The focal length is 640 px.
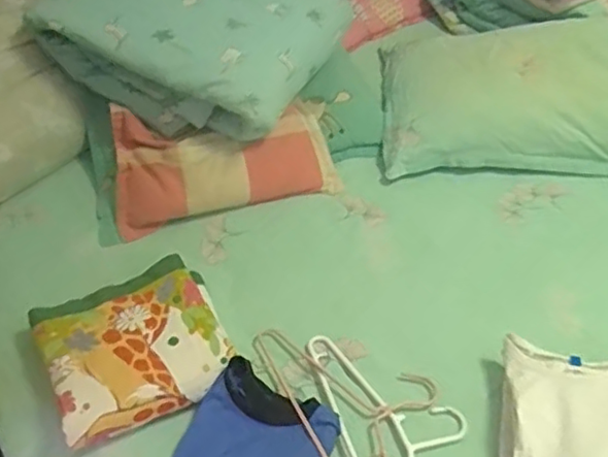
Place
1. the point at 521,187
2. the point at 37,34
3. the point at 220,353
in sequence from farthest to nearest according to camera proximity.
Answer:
the point at 521,187 > the point at 37,34 > the point at 220,353

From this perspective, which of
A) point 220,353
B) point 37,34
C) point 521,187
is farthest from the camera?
point 521,187

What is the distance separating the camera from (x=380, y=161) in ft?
4.295

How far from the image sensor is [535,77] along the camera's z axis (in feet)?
4.263

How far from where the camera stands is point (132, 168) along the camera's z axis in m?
1.179

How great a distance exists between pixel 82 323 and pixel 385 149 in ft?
2.182

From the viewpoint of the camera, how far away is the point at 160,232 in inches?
45.23

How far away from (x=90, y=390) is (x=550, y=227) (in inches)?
32.71

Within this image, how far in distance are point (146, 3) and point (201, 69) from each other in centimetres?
18.6

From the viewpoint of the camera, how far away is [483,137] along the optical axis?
1280mm

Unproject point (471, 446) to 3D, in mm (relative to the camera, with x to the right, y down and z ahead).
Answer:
(227, 295, 919)

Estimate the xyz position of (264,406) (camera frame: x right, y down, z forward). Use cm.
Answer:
(-5.7, 24.9, 91.9)

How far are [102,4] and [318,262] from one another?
61.5 cm

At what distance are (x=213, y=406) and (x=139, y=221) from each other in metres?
0.411

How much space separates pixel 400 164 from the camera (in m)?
1.268

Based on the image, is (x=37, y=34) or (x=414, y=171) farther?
(x=414, y=171)

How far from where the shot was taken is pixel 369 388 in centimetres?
98.6

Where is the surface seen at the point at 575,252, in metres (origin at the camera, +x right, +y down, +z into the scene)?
(0.470, 0.039, 1.162)

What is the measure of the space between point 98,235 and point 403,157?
23.57 inches

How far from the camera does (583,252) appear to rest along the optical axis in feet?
3.812

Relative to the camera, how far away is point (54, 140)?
3.998 feet

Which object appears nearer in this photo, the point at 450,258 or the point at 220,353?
the point at 220,353

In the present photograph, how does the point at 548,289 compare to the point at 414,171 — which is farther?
the point at 414,171
